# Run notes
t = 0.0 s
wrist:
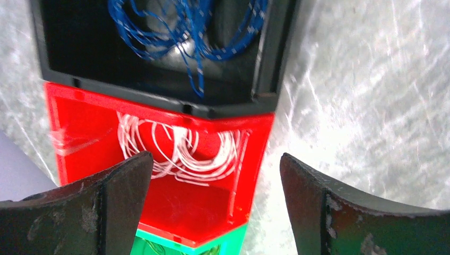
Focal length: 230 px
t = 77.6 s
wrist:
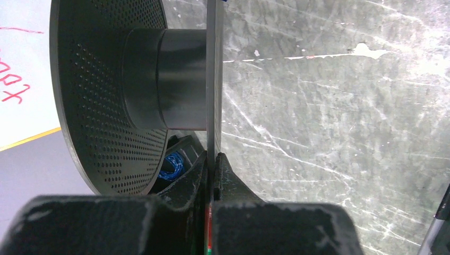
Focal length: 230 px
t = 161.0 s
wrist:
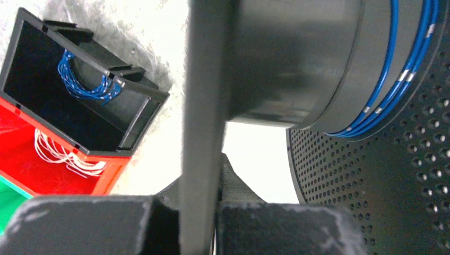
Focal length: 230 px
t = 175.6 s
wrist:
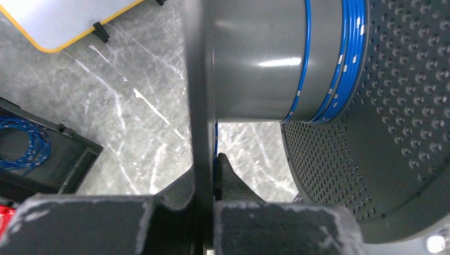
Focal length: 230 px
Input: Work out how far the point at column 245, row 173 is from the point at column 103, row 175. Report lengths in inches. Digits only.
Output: 11.3
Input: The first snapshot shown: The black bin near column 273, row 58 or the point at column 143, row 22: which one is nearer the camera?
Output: black bin near column 273, row 58
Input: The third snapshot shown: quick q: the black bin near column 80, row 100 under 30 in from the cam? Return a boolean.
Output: True
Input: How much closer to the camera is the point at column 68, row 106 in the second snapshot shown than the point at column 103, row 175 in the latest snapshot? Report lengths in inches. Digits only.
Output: 12.0
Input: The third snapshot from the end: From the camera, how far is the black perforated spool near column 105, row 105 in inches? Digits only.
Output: 5.2
